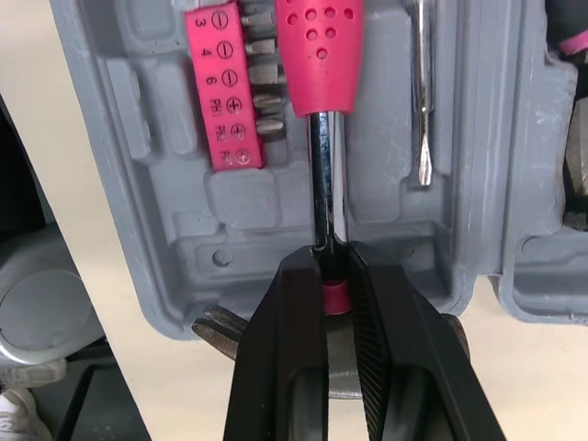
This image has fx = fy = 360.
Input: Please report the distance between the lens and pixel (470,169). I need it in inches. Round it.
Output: 4 in
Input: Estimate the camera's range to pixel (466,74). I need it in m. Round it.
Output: 0.10 m
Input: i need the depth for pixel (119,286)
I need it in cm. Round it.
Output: 16 cm
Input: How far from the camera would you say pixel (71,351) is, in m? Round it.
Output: 0.26 m
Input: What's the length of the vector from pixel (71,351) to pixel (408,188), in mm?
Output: 268 mm
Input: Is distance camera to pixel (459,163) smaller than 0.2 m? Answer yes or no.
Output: yes
